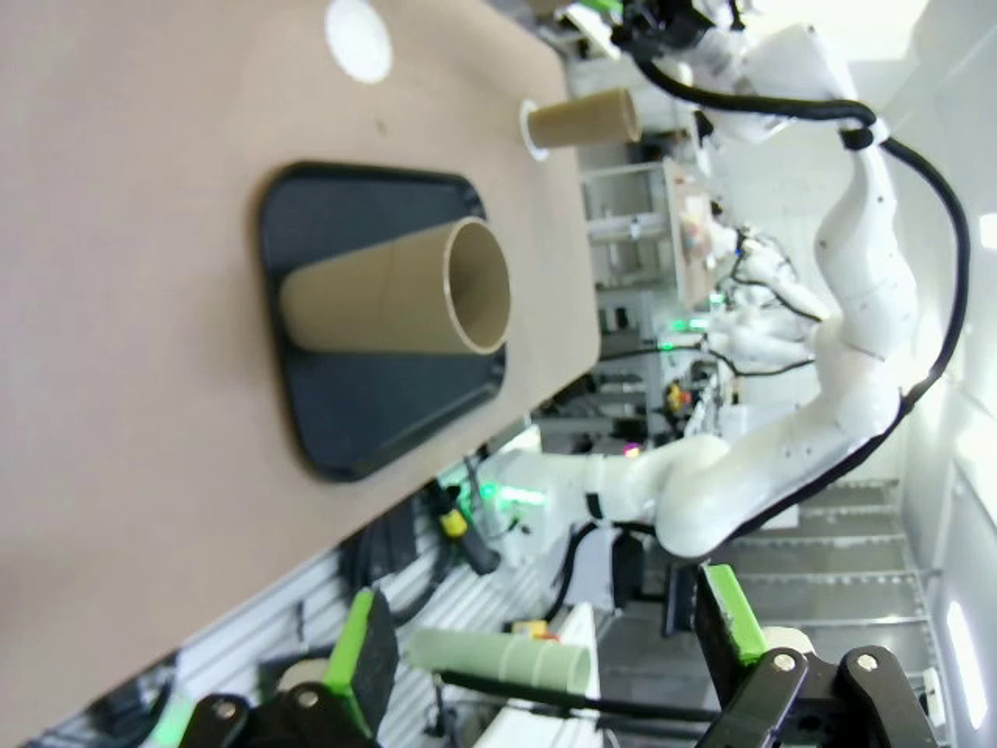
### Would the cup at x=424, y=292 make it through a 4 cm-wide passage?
No

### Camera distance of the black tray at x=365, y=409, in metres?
0.487 m

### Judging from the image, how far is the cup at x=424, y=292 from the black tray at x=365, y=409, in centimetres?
19.4 cm

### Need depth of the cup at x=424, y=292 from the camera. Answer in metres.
0.323 m

